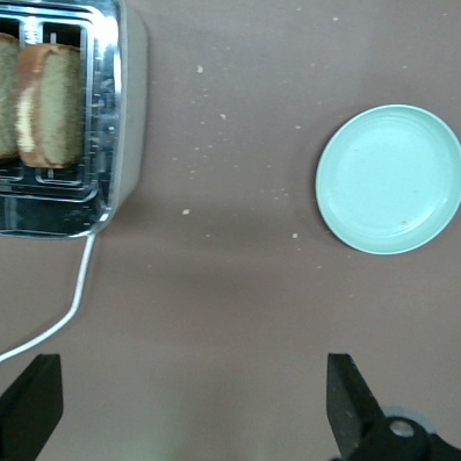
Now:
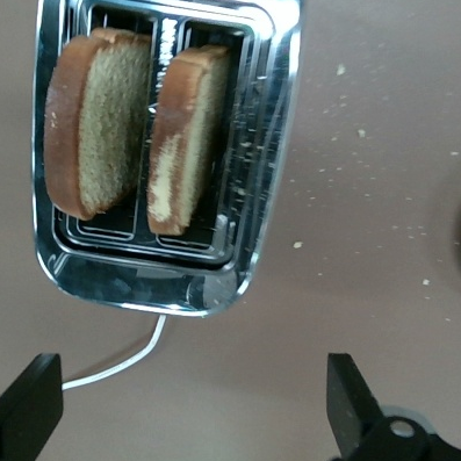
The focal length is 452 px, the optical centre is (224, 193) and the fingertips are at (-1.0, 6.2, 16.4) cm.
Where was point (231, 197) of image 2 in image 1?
[88, 144]
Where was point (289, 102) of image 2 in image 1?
[119, 72]
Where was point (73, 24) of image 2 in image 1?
out of view
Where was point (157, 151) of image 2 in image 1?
[17, 100]
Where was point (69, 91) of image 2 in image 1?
out of view
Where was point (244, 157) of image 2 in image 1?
[93, 114]
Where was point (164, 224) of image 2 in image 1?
[31, 154]
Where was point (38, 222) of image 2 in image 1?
out of view
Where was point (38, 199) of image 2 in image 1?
out of view
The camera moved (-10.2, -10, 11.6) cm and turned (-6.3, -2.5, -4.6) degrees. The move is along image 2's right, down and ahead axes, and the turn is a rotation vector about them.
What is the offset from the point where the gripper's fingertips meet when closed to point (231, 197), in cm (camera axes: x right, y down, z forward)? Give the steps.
Match in image 1: (88, 144)
Lens distortion: small
With the camera's turn undone = (88, 144) rotated by (6.3, 2.5, 4.6) degrees = (113, 84)
Disparity in x = 113 − 231 = -118 px
Pixels from centre = 113 − 224 = -111 px
Depth = (focal length × move right − pixels from centre × move ahead) ÷ disparity = (452 × (-10.2) − (-111) × 11.6) ÷ (-118) = (-4610.4 − (-1287.6)) ÷ (-118) = -3322.8 ÷ (-118) = 28.2 cm
Right of the camera = (x − centre x) × depth ÷ focal length = (231 − 224) × 28.2 ÷ 452 = 0.4 cm
Down from the camera = (y − centre y) × depth ÷ focal length = (197 − 193) × 28.2 ÷ 452 = 0.2 cm
From the fingertips = (right, down, depth) − fingertips = (0.4, 0.2, 28.2) − (-1.0, 6.2, 16.4) = (1.4, -6.0, 11.8) cm
Is that point where the fingertips would close? no
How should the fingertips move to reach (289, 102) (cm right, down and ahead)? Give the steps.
Match in image 1: (119, 72)
Lens distortion: small
With the camera's turn undone = (119, 72) rotated by (6.3, 2.5, 4.6) degrees = (148, 11)
Disparity in x = 148 − 289 = -141 px
Pixels from centre = 148 − 224 = -76 px
Depth = (focal length × move right − pixels from centre × move ahead) ÷ disparity = (452 × (-10.2) − (-76) × 11.6) ÷ (-141) = (-4610.4 − (-881.6)) ÷ (-141) = -3728.8 ÷ (-141) = 26.4 cm
Right of the camera = (x − centre x) × depth ÷ focal length = (289 − 224) × 26.4 ÷ 452 = 3.8 cm
Down from the camera = (y − centre y) × depth ÷ focal length = (102 − 193) × 26.4 ÷ 452 = -5.3 cm
From the fingertips = (right, down, depth) − fingertips = (3.8, -5.3, 26.4) − (-1.0, 6.2, 16.4) = (4.8, -11.5, 10.0) cm
Is that point where the fingertips would close? no
